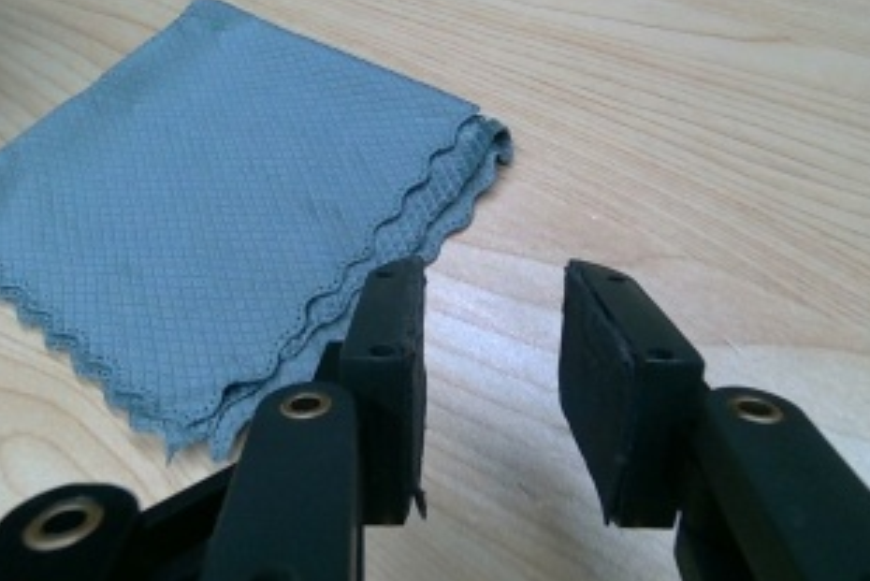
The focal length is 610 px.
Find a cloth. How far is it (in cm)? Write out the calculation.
Location: (181, 223)
Endpoints: (49, 348), (353, 56)
Size in pixels = sqrt((353 - 49)^2 + (348 - 56)^2) = 422 px
True size: about 12.5 cm
Depth = focal length * true size / size in pixels = 610 * 12.5 / 422 = 18.1 cm
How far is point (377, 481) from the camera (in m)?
0.07
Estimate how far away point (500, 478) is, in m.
0.13
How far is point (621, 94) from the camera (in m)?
0.19
